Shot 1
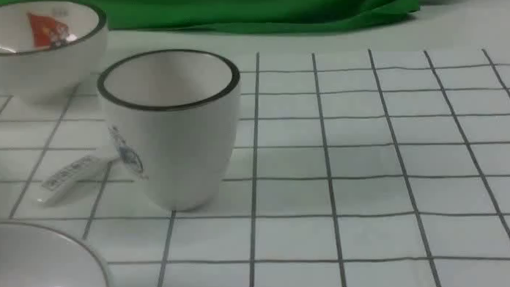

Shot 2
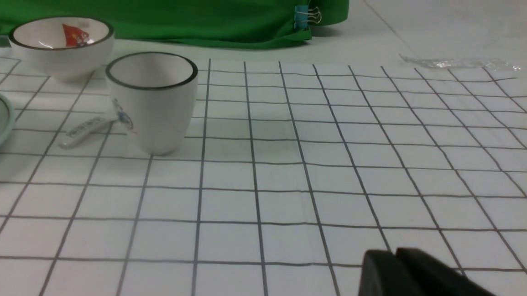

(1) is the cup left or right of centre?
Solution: Left.
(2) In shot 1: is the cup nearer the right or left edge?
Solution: Left.
